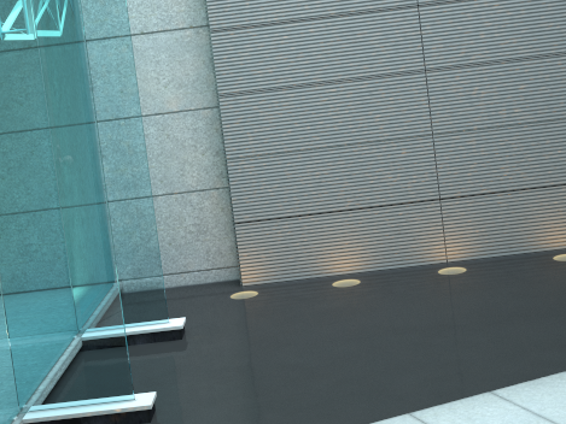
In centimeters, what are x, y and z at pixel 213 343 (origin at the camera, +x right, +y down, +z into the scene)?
(-28, 52, 430)

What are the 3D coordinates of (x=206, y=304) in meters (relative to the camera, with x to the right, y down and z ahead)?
(-0.35, 0.42, 4.96)

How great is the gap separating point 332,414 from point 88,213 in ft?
3.25

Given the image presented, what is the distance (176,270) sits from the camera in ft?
17.7

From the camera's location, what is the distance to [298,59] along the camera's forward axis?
5.03 metres

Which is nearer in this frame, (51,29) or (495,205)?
(51,29)

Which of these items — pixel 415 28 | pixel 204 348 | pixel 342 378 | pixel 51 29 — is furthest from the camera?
pixel 415 28

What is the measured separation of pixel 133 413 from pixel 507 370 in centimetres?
122

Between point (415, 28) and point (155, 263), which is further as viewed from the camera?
point (415, 28)

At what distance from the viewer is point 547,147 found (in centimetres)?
510

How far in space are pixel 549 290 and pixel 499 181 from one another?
811 mm

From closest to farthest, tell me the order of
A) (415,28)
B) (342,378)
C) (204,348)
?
1. (342,378)
2. (204,348)
3. (415,28)

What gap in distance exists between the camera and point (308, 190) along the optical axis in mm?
5143

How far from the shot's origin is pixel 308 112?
507 cm

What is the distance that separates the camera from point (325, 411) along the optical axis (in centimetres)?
339

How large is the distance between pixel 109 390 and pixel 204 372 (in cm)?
50

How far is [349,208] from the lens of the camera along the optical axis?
515 cm

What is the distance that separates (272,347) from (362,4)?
177 cm

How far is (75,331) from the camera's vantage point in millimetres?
3493

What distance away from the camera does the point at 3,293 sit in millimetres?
3475

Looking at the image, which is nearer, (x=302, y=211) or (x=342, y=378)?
(x=342, y=378)

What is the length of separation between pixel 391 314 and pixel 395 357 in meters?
0.56

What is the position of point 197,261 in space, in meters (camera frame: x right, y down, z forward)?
(-0.43, 0.25, 5.39)
